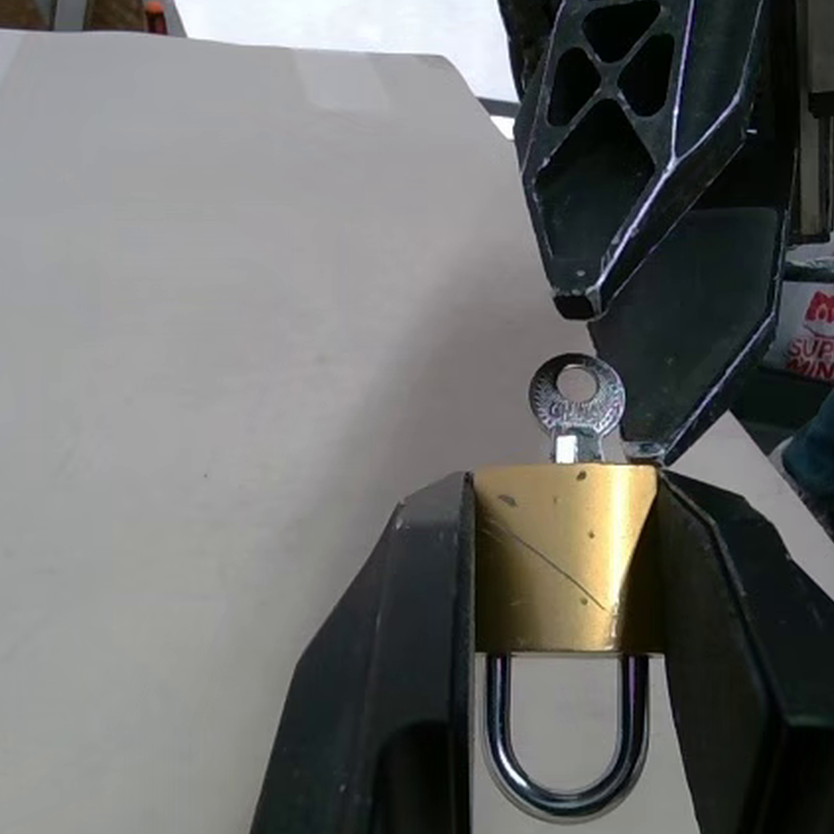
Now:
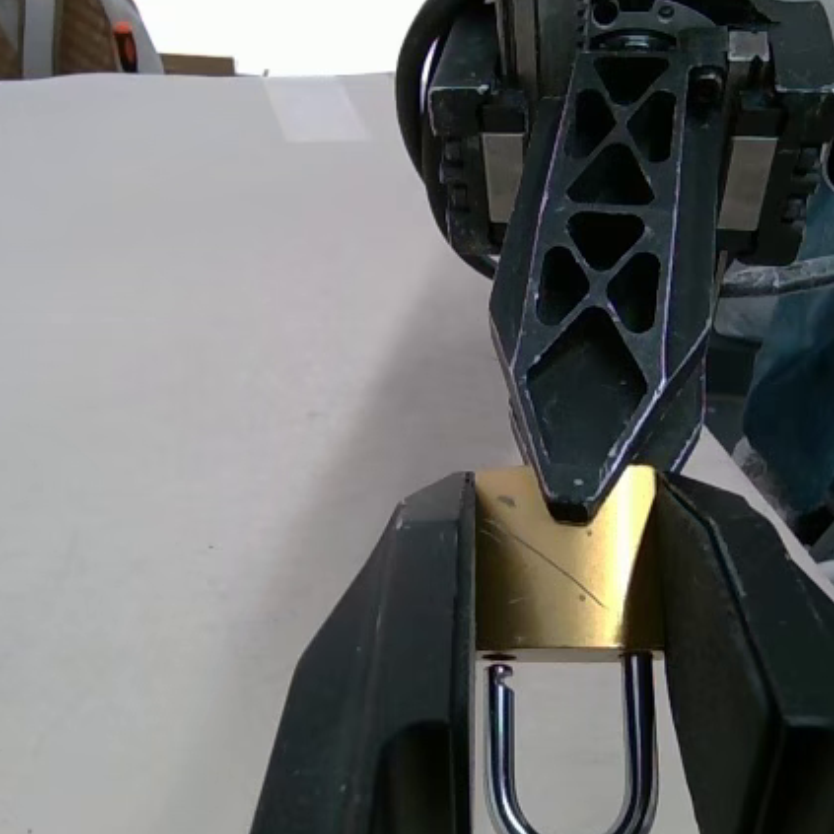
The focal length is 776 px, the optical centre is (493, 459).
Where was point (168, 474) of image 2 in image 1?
[166, 401]
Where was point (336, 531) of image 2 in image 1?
[335, 468]
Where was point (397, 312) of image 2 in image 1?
[412, 269]
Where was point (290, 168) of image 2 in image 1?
[313, 131]
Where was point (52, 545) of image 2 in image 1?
[39, 459]
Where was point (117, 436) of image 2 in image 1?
[116, 362]
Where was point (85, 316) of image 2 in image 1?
[94, 249]
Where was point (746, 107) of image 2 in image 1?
out of view
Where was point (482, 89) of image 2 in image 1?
moved
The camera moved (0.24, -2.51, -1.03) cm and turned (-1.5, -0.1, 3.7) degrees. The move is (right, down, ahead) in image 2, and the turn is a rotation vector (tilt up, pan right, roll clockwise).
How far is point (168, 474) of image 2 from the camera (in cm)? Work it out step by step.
Match in image 1: (166, 401)
Lens distortion: small
Corrected for the turn = (166, 401) rotated by (1.5, 0.1, -3.7) degrees = (163, 402)
Disparity in y = 402 − 474 = -72 px
Pixels from centre = 402 − 459 = -57 px
Depth = (focal length × move down − pixels from centre × move ahead) ÷ disparity = (776 × (-2.51) − (-57) × (-1.03)) ÷ (-72) = (-1947.76 − 58.71) ÷ (-72) = -2006.47 ÷ (-72) = 27.9 cm
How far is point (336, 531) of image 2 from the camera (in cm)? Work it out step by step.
Match in image 1: (335, 468)
Lens distortion: small
Corrected for the turn = (335, 468) rotated by (1.5, 0.1, -3.7) degrees = (337, 458)
Disparity in y = 458 − 531 = -73 px
Pixels from centre = 458 − 459 = -1 px
Depth = (focal length × move down − pixels from centre × move ahead) ÷ disparity = (776 × (-2.51) − (-1) × (-1.03)) ÷ (-73) = (-1947.76 − 1.03) ÷ (-73) = -1948.79 ÷ (-73) = 26.7 cm
